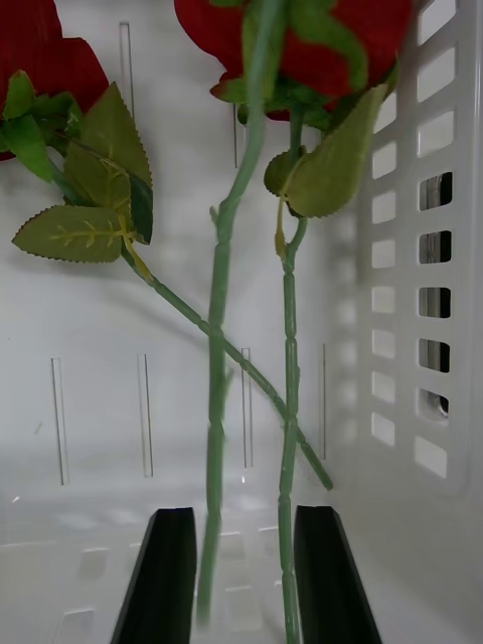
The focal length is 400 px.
What's the z-distance of the point at (171, 489) from the camera, in cm? 23
Determine the distance from the point at (171, 489) to the point at (190, 96). Give it in cm. 23
Between the point at (409, 539) and the point at (147, 308), how far is it, in cm? 18
